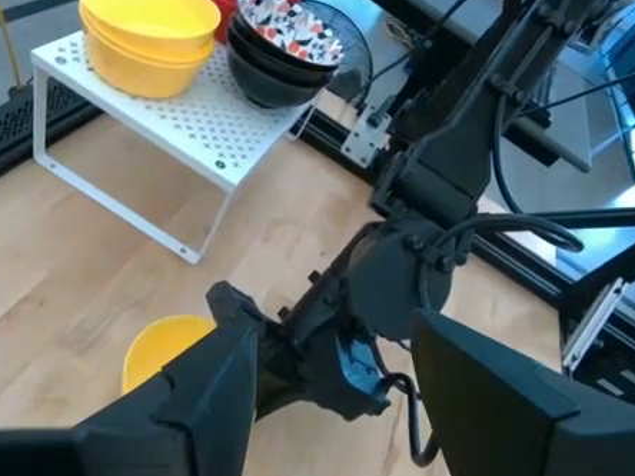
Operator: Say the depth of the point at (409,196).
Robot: About 33.9 cm.
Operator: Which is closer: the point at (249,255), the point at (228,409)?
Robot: The point at (228,409).
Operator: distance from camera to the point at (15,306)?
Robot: About 38.6 cm.
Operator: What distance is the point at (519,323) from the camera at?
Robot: About 70.8 cm.
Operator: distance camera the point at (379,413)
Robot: About 34.1 cm.
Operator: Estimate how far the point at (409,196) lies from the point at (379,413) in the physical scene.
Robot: About 16.0 cm.
